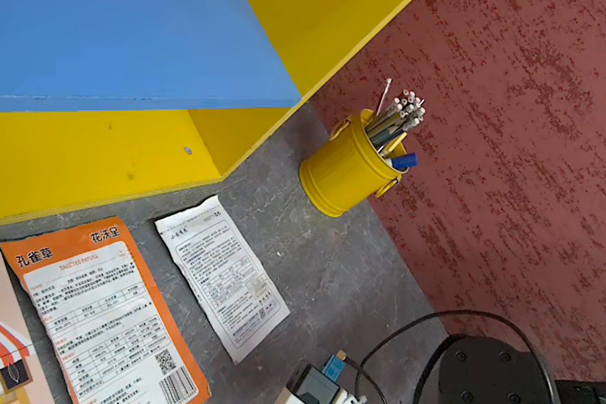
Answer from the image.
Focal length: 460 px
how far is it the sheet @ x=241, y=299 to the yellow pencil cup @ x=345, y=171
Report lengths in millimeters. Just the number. 234
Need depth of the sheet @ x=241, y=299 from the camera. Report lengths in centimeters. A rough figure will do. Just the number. 46
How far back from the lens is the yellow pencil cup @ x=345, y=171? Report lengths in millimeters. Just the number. 598
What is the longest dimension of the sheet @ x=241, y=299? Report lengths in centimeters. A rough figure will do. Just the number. 14
